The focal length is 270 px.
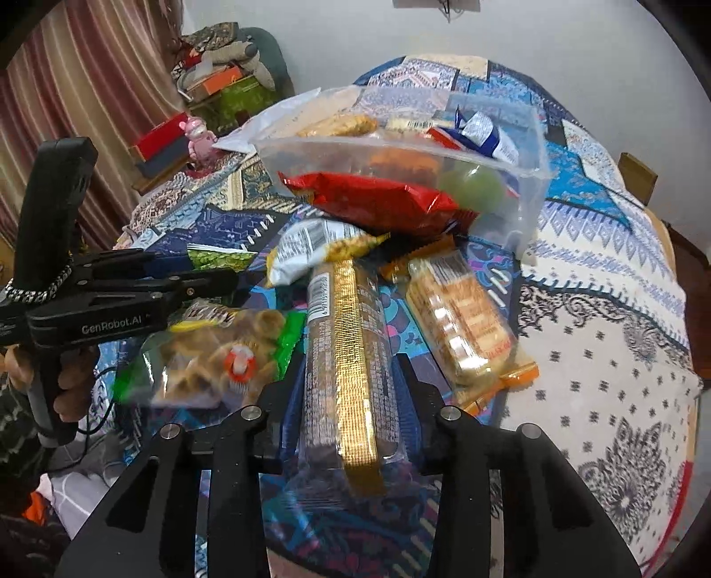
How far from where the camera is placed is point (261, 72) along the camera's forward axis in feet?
3.779

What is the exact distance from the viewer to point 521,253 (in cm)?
17.7

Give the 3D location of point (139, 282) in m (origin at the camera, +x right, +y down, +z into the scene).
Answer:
(-0.112, -0.007, 0.117)

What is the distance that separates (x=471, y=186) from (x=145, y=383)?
0.725 feet

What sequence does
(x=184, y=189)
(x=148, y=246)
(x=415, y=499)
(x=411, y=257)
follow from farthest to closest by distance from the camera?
(x=184, y=189) → (x=148, y=246) → (x=411, y=257) → (x=415, y=499)

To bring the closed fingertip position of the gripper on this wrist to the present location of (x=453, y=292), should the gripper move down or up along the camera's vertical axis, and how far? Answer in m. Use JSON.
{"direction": "up", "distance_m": 0.038}

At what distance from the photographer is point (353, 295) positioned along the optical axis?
0.131m

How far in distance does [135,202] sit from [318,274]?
5.960 ft

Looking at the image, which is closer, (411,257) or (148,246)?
(411,257)

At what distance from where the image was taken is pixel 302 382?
0.100 meters

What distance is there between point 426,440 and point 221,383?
0.091 meters

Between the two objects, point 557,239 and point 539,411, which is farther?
point 557,239

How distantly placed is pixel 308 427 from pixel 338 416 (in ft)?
0.038

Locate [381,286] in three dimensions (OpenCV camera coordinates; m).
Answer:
(0.021, -0.006, 0.174)

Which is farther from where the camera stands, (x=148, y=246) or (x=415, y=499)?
(x=148, y=246)

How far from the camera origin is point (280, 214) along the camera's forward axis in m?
0.246

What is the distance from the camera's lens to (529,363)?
0.119 m

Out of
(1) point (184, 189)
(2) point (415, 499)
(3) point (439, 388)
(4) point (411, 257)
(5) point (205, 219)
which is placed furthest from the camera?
(1) point (184, 189)

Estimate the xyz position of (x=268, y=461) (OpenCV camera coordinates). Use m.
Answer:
(-0.021, 0.045, 0.063)

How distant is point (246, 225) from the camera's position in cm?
24.6

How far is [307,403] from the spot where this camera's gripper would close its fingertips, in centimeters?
3.7

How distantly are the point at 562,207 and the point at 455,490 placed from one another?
0.858ft

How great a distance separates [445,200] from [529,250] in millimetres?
111

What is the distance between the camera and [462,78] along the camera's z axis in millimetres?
387

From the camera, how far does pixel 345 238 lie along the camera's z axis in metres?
0.155

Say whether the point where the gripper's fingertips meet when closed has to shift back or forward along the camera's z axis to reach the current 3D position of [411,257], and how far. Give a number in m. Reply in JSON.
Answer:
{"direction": "forward", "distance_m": 0.031}

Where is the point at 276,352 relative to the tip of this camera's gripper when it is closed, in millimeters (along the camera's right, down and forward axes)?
(-38, -7, 7)
